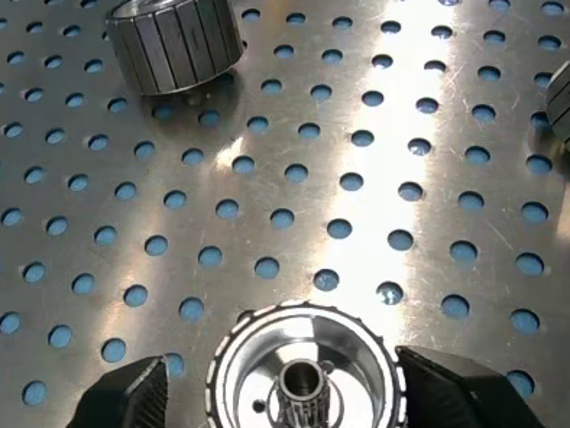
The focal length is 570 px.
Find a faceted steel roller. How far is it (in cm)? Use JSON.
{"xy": [174, 35], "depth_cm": 15.4}
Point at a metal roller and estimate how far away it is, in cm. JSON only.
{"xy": [305, 401], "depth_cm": 9.4}
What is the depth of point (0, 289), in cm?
15.1
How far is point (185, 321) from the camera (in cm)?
13.9
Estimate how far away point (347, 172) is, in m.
0.154
